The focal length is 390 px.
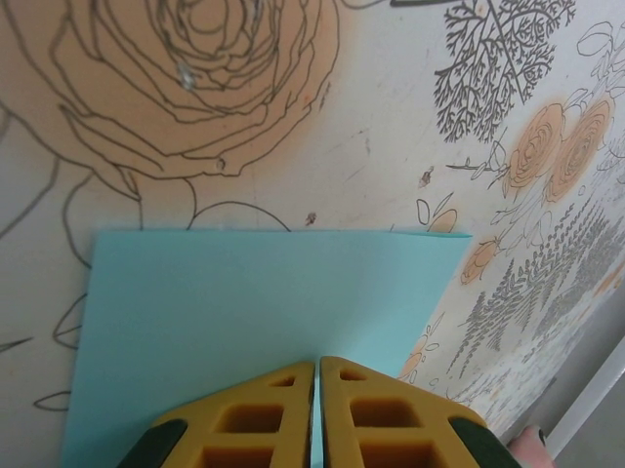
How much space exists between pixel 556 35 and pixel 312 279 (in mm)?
81

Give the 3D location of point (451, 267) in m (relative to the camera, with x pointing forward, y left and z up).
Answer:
(0.115, -0.043, -0.010)

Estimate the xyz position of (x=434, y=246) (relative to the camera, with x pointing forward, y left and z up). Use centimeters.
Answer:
(10.1, -3.3, -0.3)

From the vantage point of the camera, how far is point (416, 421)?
0.207ft

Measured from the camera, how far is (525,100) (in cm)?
9.5

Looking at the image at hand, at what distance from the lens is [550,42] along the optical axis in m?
0.09

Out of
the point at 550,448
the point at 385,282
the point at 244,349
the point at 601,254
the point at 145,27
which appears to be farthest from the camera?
the point at 550,448

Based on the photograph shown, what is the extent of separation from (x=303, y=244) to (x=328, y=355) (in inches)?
1.50

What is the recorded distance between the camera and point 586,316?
0.43m

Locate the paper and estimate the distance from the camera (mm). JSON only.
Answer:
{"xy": [265, 303], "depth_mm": 70}

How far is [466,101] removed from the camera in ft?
0.26

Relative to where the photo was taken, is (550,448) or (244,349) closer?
(244,349)

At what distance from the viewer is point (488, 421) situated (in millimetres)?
356

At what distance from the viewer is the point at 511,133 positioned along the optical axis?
9.8 centimetres

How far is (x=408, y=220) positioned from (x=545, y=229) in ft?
0.35

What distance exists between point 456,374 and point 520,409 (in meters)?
0.40

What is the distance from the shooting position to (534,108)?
0.10 m

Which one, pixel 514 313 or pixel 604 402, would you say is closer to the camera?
pixel 514 313
